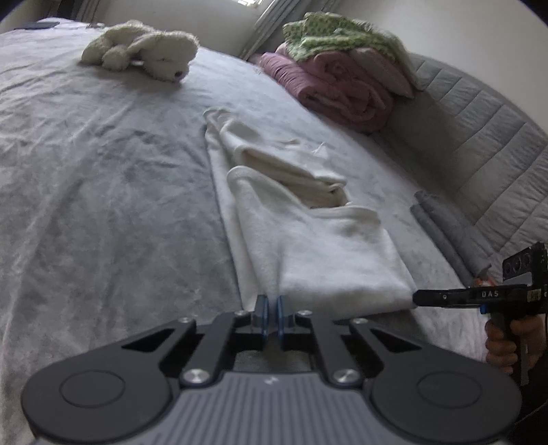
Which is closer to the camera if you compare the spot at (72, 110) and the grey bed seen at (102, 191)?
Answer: grey bed seen at (102, 191)
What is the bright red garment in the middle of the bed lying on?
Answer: The garment is white; it's on a grey sheet.
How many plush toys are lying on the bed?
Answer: There is one plush toy on the bed.
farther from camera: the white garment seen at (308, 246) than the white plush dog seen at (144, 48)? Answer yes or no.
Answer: No.
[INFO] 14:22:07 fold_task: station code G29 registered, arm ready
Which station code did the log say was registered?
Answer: G29
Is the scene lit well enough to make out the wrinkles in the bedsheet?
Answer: Yes, the light is soft but bright enough to show the wrinkles in the sheet.
